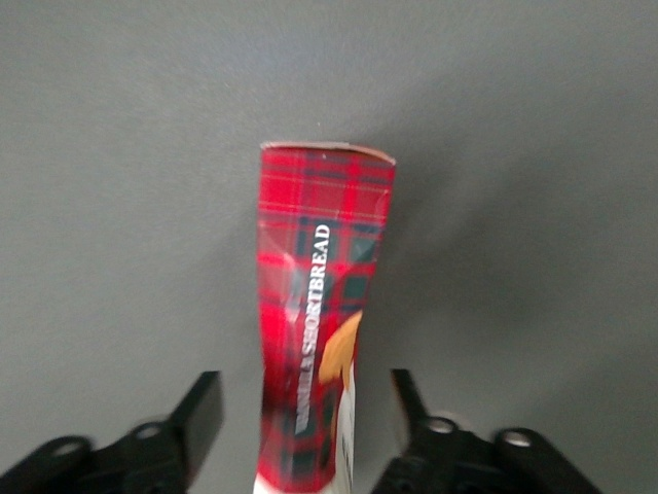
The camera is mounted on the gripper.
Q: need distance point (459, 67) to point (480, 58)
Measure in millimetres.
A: About 12 millimetres, straight-line.
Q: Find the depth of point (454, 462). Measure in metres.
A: Its depth is about 0.097 metres.
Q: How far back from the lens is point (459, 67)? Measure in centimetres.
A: Maybe 20.4 centimetres.
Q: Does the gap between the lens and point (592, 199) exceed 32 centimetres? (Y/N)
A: N
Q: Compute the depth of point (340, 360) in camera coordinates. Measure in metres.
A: It's roughly 0.144 metres from the lens.
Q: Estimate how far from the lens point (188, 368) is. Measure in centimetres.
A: Approximately 25.1 centimetres.
